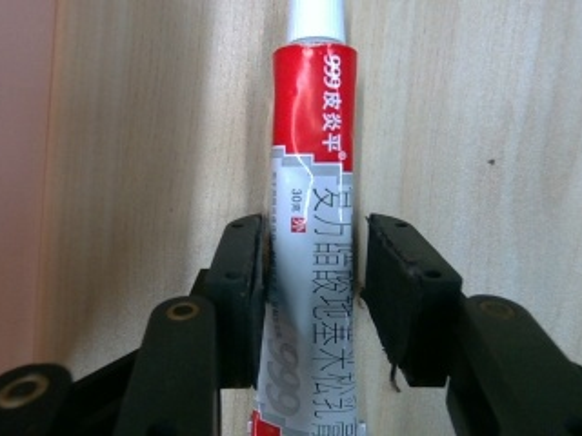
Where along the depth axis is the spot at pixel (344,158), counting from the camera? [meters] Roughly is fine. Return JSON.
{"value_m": 0.08}
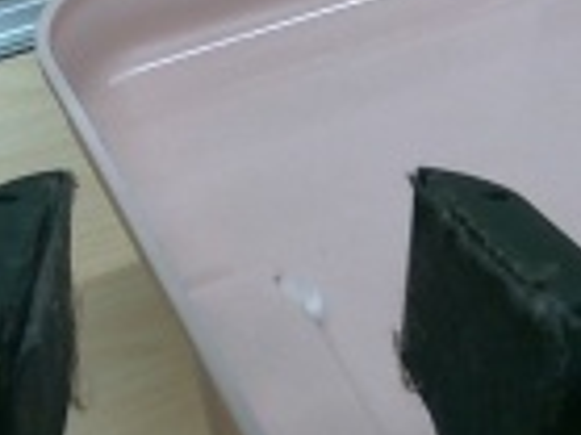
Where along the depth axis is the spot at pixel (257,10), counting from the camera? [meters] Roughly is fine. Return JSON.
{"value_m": 0.20}
